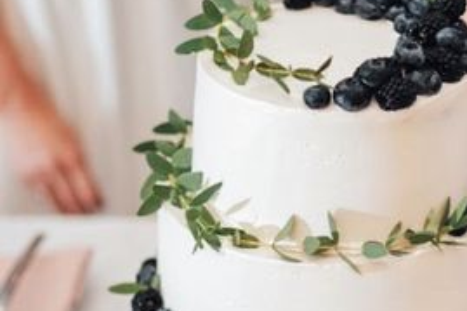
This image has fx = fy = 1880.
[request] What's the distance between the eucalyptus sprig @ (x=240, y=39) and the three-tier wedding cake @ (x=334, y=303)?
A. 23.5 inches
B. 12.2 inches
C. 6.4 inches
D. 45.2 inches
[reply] C.
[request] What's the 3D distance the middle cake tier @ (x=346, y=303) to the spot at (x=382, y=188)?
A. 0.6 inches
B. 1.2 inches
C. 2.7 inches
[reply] C.
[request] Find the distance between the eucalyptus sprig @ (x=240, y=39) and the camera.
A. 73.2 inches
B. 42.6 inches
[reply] B.
